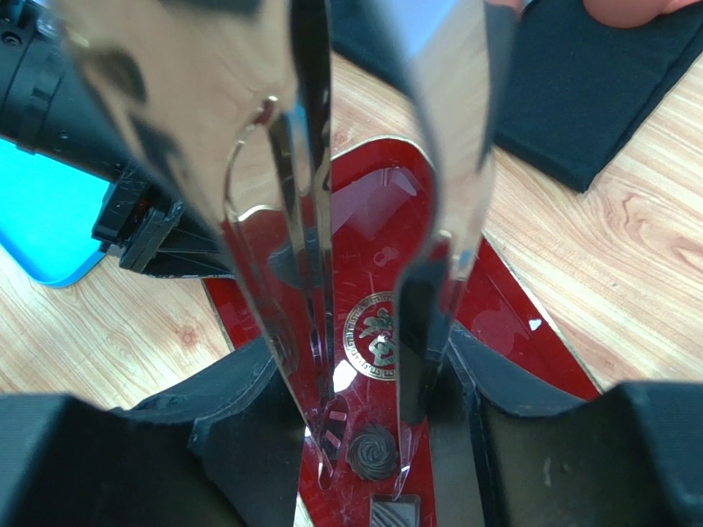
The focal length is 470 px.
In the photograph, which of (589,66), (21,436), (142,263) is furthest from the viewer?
(589,66)

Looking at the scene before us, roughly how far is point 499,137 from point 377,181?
91 mm

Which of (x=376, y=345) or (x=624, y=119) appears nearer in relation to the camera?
(x=376, y=345)

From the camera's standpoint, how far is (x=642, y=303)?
0.921 ft

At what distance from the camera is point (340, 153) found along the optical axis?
34.7cm

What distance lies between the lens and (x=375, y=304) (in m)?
0.297

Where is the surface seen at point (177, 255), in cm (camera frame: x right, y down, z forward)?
(-9.0, -0.4, 24.8)

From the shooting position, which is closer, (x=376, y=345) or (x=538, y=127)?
(x=376, y=345)

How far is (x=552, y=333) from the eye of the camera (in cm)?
27.6

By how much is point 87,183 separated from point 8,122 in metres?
0.180

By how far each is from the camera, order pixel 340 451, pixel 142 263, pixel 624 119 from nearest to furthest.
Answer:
pixel 142 263, pixel 340 451, pixel 624 119

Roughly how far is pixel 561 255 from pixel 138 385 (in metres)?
0.280

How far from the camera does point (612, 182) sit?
31.3 centimetres

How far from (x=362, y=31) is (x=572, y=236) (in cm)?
22.6

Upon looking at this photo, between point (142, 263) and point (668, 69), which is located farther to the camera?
point (668, 69)

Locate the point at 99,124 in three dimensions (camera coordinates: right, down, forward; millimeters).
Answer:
(-103, -57, 195)

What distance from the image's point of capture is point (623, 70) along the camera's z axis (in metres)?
0.335

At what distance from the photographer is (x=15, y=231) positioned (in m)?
0.348

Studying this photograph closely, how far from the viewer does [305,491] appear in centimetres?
25.8

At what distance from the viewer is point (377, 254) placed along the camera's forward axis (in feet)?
1.017

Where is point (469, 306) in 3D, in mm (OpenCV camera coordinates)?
(73, 26, 290)

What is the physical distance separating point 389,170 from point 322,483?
205 mm

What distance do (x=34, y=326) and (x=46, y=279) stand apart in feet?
0.106
